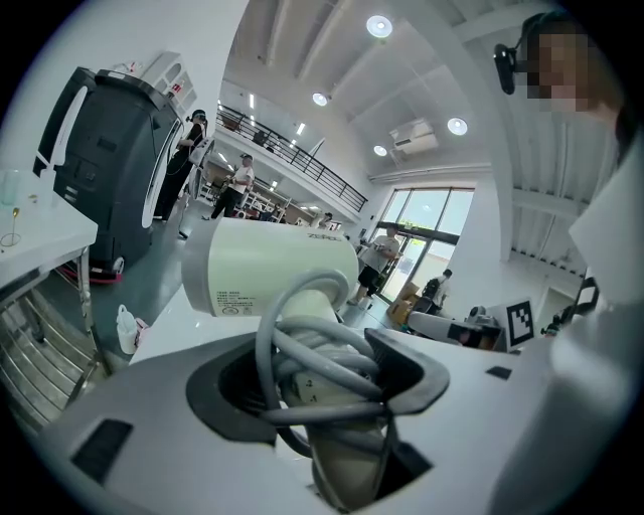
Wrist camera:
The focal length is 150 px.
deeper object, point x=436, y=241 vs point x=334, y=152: point x=334, y=152
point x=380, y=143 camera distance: 5.08 metres
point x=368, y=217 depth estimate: 6.22 metres
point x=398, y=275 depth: 4.53 metres
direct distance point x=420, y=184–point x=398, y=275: 3.40 metres
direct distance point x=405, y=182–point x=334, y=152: 3.16 metres
